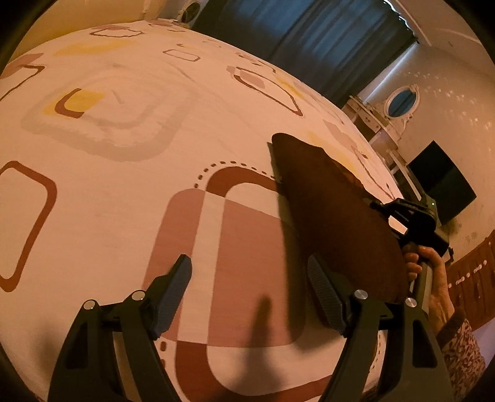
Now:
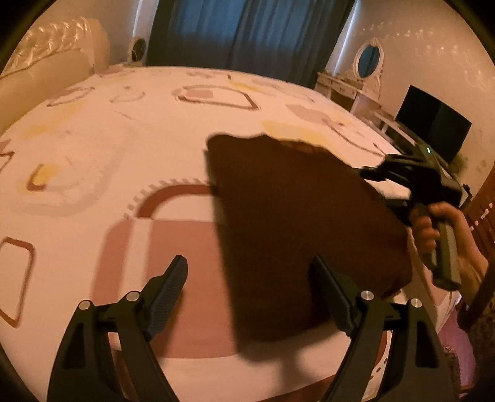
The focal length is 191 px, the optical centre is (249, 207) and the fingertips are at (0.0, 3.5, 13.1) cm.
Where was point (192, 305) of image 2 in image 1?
[255, 294]
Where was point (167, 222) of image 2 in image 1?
[238, 206]
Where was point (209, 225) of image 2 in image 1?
[276, 221]
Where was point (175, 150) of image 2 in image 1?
[241, 131]
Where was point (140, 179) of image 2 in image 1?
[207, 148]
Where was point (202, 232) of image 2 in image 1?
[269, 226]
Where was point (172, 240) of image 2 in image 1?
[242, 226]
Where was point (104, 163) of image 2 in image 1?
[162, 115]
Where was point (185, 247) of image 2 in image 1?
[255, 237]
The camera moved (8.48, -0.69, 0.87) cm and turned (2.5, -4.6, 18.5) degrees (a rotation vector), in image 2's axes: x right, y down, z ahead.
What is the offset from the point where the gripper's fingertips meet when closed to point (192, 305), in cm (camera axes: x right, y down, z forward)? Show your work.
Match in image 1: (255, 294)
Lens distortion: too large to triangulate
Depth ≈ 12.3 cm
Right of the camera ≈ -4.2 cm
Down from the camera ≈ 7.3 cm
From the fingertips = (right, down, depth) - fingertips = (-4.2, 7.3, 12.3) - (0.0, 3.5, 13.1) = (-4.2, 3.8, -0.8) cm
If I closed now, would that point be between the fingertips? no
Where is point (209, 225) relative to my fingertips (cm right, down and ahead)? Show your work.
Match in image 1: (276, 221)
Lens distortion: small
With the camera's turn undone = (276, 221) rotated by (-2.5, 4.6, -18.5) degrees = (296, 218)
Disparity in x = 296 - 209 = 87 px
Pixels from centre = 296 - 249 = 47 px
Depth = (focal length · move right - pixels from centre · move ahead) / disparity = (191 · 8.48 - 47 · 0.87) / 87 = (1619.68 - 40.89) / 87 = 1578.79 / 87 = 18.1 cm
Right of the camera = (x - centre x) · depth / focal length = (209 - 249) · 18.1 / 191 = -3.8 cm
Down from the camera = (y - centre y) · depth / focal length = (225 - 207) · 18.1 / 191 = 1.7 cm
From the fingertips = (right, down, depth) - fingertips = (-3.8, 1.7, 18.1) - (0.0, 3.5, 13.1) = (-3.8, -1.8, 5.0) cm
If I closed now, would that point be between the fingertips? no
